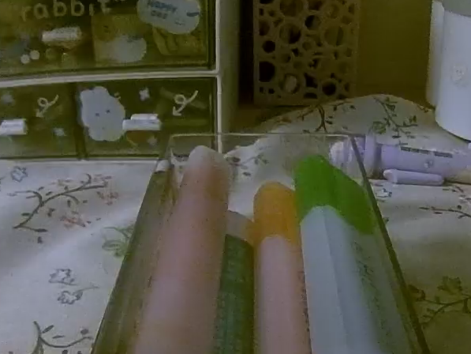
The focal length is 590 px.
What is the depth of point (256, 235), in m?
0.17
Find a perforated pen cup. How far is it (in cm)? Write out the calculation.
Pixel: (307, 5)
Edge pixels: (252, 33), (358, 33)
Apparent size = 358 - 252 = 106 px
Real size ~ 6.9 cm
Distance = focal length * real size / apparent size = 590 * 6.9 / 106 = 38.4 cm
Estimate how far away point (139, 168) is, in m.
0.29
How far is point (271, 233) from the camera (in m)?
0.17
